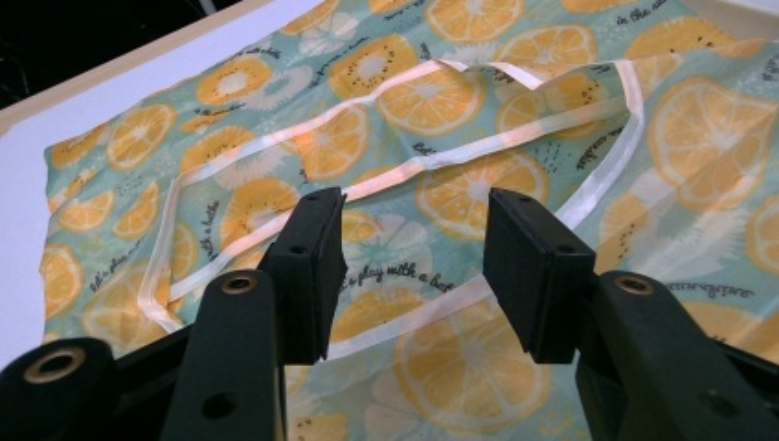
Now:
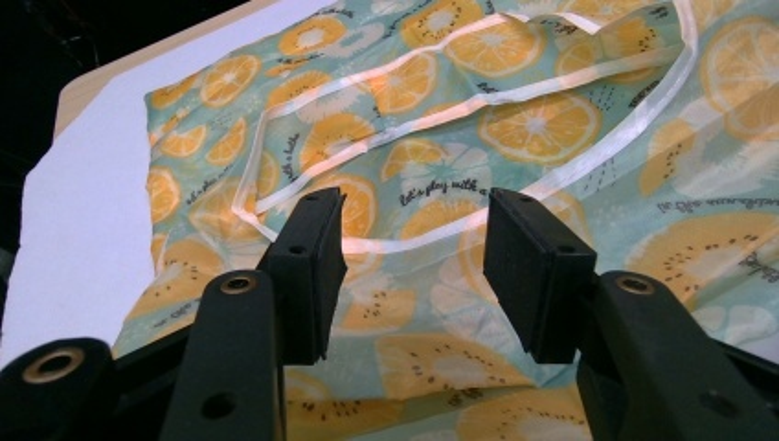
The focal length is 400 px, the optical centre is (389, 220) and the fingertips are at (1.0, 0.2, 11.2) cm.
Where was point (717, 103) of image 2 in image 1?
[668, 176]
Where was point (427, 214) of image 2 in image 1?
[359, 309]
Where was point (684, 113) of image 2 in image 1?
[634, 187]
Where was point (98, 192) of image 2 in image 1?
out of view
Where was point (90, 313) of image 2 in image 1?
out of view
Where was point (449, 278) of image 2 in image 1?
[386, 395]
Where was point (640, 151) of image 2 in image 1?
[591, 234]
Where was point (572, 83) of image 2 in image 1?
[515, 141]
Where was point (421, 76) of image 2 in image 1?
[351, 134]
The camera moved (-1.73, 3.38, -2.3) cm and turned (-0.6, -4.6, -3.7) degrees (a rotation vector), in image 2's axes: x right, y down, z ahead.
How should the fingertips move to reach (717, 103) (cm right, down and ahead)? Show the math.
Same point in image 1: (668, 176)
Lens distortion: small
With the camera's turn undone = (668, 176) rotated by (0.6, 4.6, 3.7) degrees = (722, 189)
Disparity in y = 189 - 103 = 86 px
Pixels from centre = 189 - 220 = -31 px
Depth = (focal length * move down - pixels from centre * move ahead) / disparity = (400 * 3.38 - (-31) * (-2.3)) / 86 = (1352 - 71.3) / 86 = 1280.7 / 86 = 14.9 cm
Right of the camera ≈ 12.4 cm
Down from the camera ≈ -4.4 cm
Offset = (right, down, depth) - fingertips = (12.4, -4.4, 14.9) - (1.0, 0.2, 11.2) = (11.4, -4.6, 3.7) cm
Would the fingertips close on that exact spot? no
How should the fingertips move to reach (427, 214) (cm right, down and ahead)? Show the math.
Same point in image 1: (359, 309)
Lens distortion: small
With the camera's turn undone = (359, 309) rotated by (0.6, 4.6, 3.7) degrees = (386, 303)
Disparity in y = 303 - 214 = 89 px
Pixels from centre = 303 - 220 = 83 px
Depth = (focal length * move down - pixels from centre * move ahead) / disparity = (400 * 3.38 - 83 * (-2.3)) / 89 = (1352 - (-190.9)) / 89 = 1542.9 / 89 = 17.3 cm
Right of the camera = (x - centre x) * depth / focal length = (427 - 389) * 17.3 / 400 = 1.6 cm
Down from the camera = (y - centre y) * depth / focal length = (214 - 220) * 17.3 / 400 = -0.3 cm
Offset = (right, down, depth) - fingertips = (1.6, -0.3, 17.3) - (1.0, 0.2, 11.2) = (0.6, -0.5, 6.1) cm
Would the fingertips close on that exact spot? no
